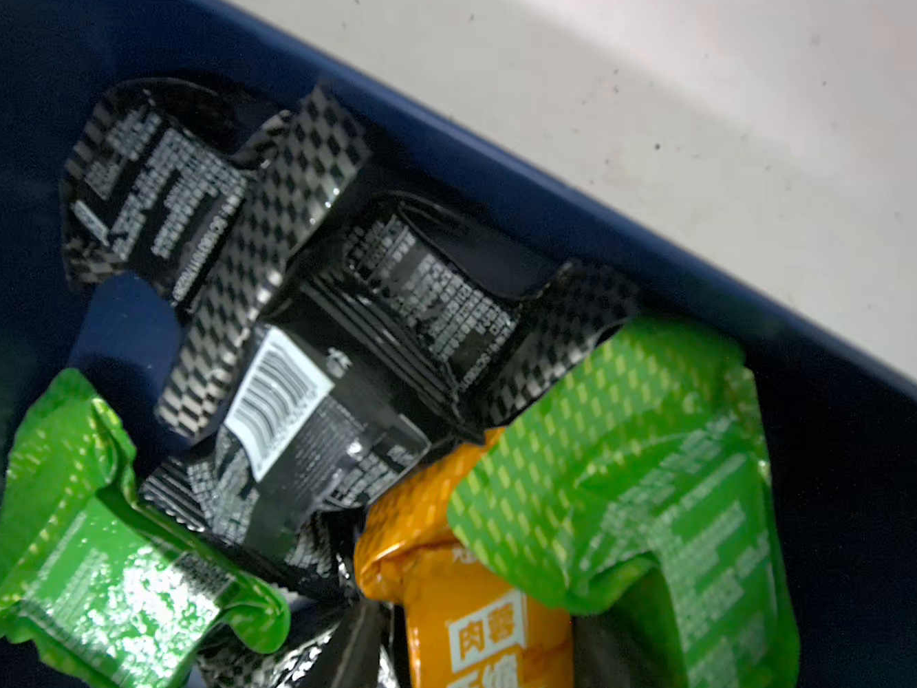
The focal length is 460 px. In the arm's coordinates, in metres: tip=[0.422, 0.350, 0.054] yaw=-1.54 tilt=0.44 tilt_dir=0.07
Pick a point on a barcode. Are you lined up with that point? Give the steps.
Barcode: pixel (285, 385)
Where the gripper would land: (471, 629)
Error right in the picture ≈ -0.036 m
Error up in the picture ≈ 0.047 m
Picture right, in the arm's axes = (cos(yaw), sin(yaw)) = (cos(-1.54), sin(-1.54)) = (0.031, -1.000)
Picture up, in the arm's axes = (-sin(yaw), cos(yaw)) = (1.000, 0.031)
Move = error right · picture right + error up · picture up = -0.036 · (0.031, -1.000) + 0.047 · (1.000, 0.031) = (0.046, 0.037) m
New position = tip + move = (0.422, 0.350) + (0.046, 0.037) = (0.468, 0.387) m
Length of the move = √(0.046² + 0.037²) = 0.059 m
Lined up (within 0.02 m)? 0.059 ≥ 0.02, so no
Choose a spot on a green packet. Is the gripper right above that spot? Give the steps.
Green packet: pixel (102, 583)
Where the gripper would land: (471, 629)
Error right in the picture ≈ -0.090 m
Error up in the picture ≈ 0.001 m
Picture right, in the arm's axes = (cos(yaw), sin(yaw)) = (cos(-1.54), sin(-1.54)) = (0.031, -1.000)
Picture up, in the arm's axes = (-sin(yaw), cos(yaw)) = (1.000, 0.031)
Move = error right · picture right + error up · picture up = -0.090 · (0.031, -1.000) + 0.001 · (1.000, 0.031) = (-0.002, 0.090) m
New position = tip + move = (0.422, 0.350) + (-0.002, 0.090) = (0.420, 0.440) m
Length of the move = √((-0.002)² + 0.090²) = 0.090 m
Lined up (within 0.02 m)? 0.090 ≥ 0.02, so no
